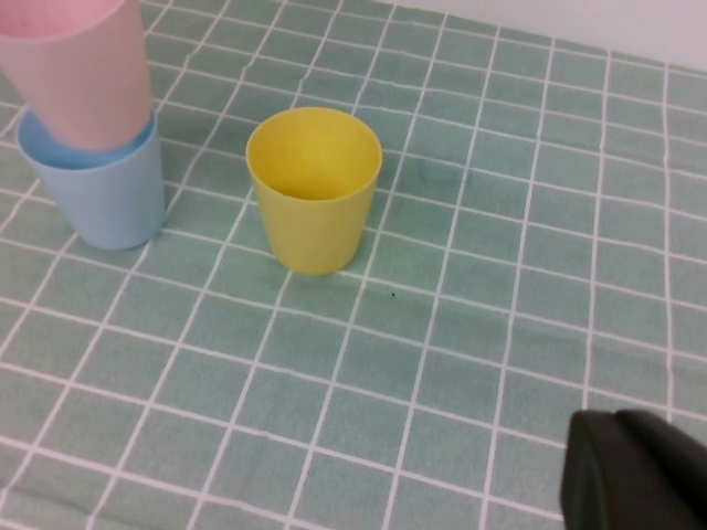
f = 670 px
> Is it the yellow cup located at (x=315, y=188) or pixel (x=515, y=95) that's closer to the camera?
the yellow cup located at (x=315, y=188)
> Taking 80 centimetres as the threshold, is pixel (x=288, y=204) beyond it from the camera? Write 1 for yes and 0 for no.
0
